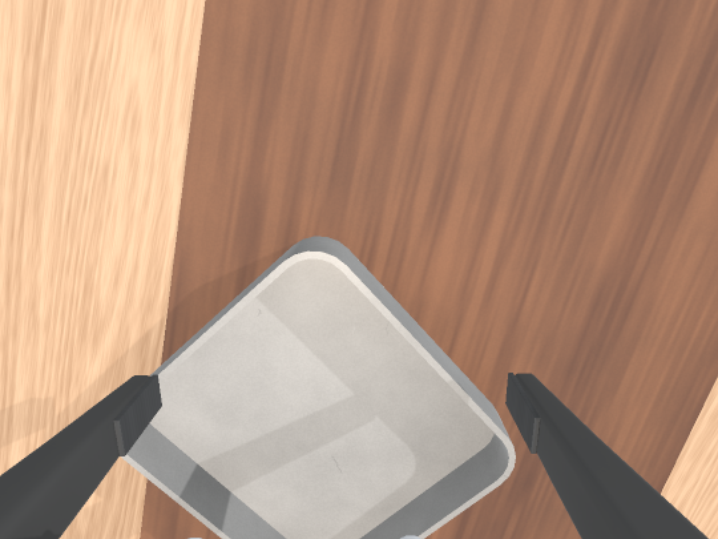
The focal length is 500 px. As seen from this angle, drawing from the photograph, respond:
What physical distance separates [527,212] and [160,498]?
18.6cm

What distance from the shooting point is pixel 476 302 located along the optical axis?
0.601 ft

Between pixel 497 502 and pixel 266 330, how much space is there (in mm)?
122

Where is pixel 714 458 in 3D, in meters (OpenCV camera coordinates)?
(0.148, 0.078, 0.202)

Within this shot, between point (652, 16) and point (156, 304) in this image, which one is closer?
point (652, 16)

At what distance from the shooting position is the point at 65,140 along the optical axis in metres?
0.170

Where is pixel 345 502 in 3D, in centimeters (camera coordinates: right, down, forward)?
(-0.6, 9.6, 20.4)

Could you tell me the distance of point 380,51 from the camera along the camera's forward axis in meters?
0.161

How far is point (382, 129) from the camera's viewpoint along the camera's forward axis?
6.58 inches

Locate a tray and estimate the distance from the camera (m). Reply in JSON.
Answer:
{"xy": [319, 415], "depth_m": 0.193}

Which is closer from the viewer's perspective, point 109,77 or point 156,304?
point 109,77

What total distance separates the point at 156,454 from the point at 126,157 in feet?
0.353

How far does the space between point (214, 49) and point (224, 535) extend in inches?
6.71

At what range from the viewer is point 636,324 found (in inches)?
7.28

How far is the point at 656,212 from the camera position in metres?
0.174

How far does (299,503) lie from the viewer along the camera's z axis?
0.204 metres

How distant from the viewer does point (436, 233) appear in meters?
0.176
